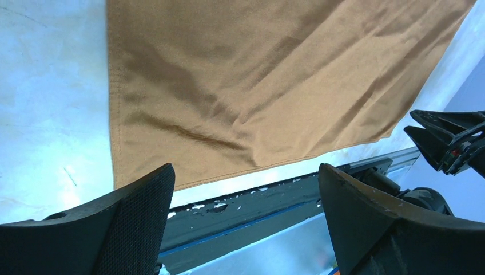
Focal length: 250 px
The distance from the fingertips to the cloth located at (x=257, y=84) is 95 millimeters.
